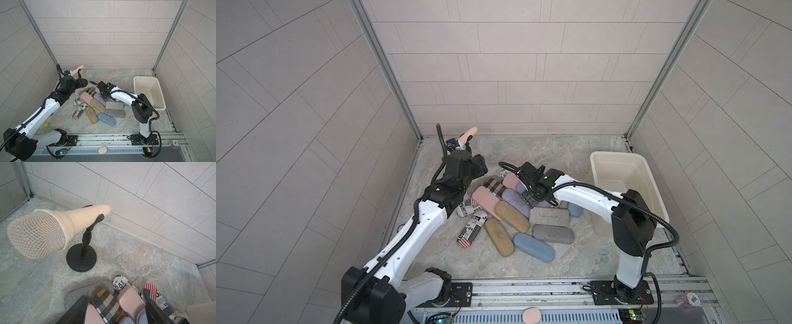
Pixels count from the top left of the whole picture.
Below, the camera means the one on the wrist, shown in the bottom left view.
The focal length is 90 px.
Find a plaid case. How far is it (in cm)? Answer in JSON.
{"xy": [107, 302], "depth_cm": 26.9}
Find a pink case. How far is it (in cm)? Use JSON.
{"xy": [130, 300], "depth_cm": 29.9}
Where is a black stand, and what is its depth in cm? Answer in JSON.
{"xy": [81, 257], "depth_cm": 34.4}
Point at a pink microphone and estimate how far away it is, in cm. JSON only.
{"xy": [37, 234], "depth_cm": 8.6}
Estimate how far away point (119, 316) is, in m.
0.274
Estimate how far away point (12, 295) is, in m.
0.238
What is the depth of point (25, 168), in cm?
36.3
